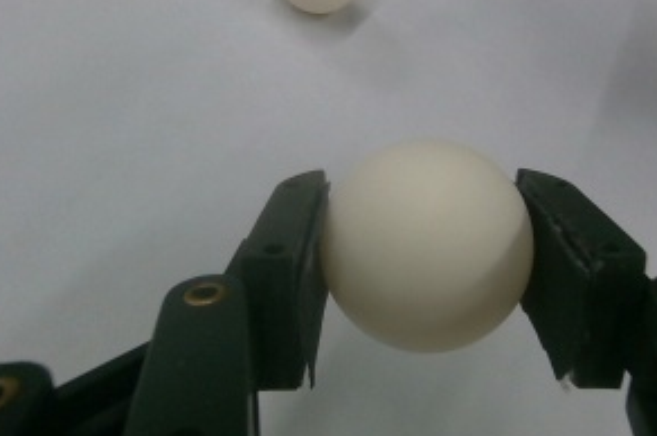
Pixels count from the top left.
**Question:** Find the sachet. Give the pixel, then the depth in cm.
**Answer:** I can't see the sachet here.

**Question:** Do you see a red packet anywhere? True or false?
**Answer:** false

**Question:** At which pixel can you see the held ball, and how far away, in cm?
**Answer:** x=426, y=241, 7 centimetres

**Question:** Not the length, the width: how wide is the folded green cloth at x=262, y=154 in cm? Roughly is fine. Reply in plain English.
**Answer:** I can't find the folded green cloth in this picture.

